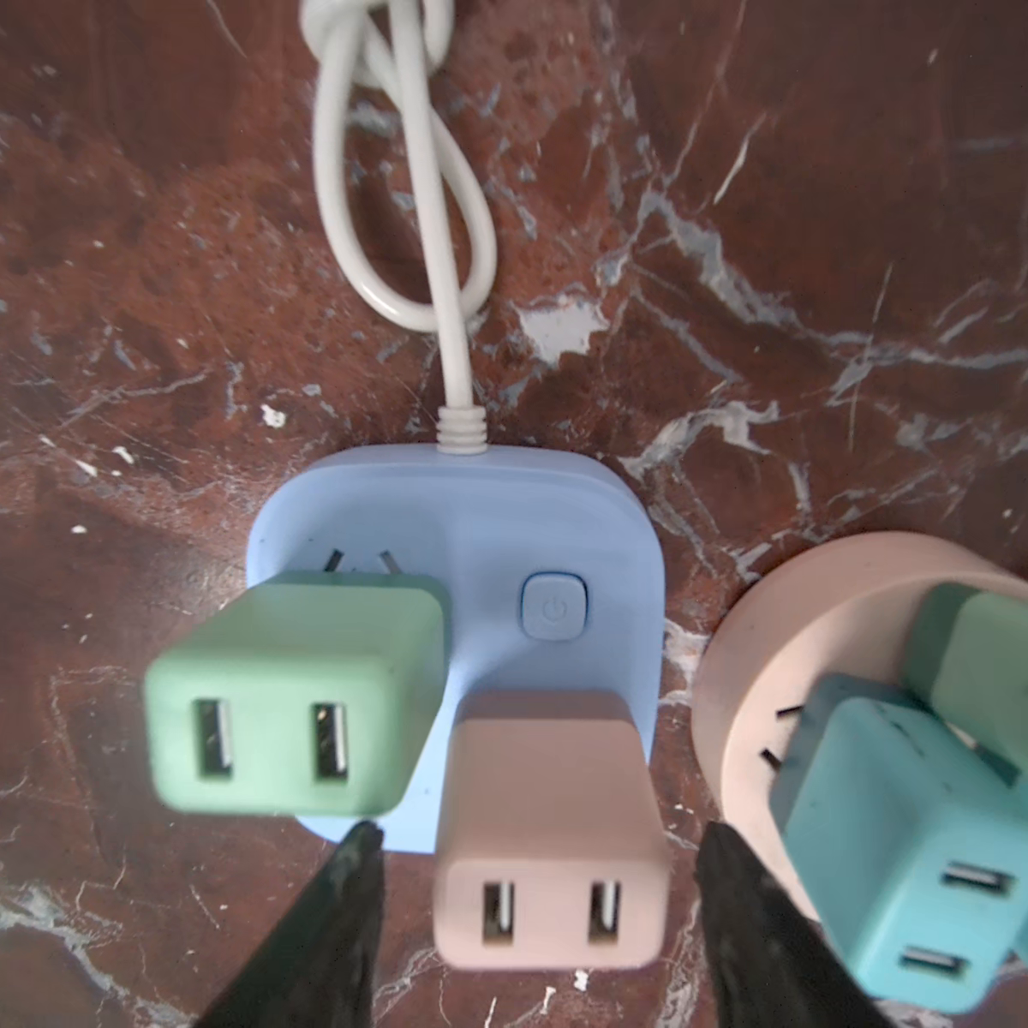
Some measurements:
Q1. Does the green plug at pixel (295, 695) appear to the left or to the right of the blue power strip in the frame?
A1. Left.

Q2. Relative position in the image: is the pink plug at pixel (547, 782) right or left of the green plug at pixel (295, 695)?
A2. Right.

Q3. Hey, quick question: would the pink plug at pixel (547, 782) be narrow enough for the gripper if the fingers open to 2 centimetres?
A3. Nope.

Q4. With respect to the image's vertical axis, is the blue power strip displaced down or up from the pink plug at pixel (547, 782)?
A4. Up.

Q5. Starting from the blue power strip, which way in the image do you go to reach the green plug at pixel (295, 695): up or down?
A5. Down.

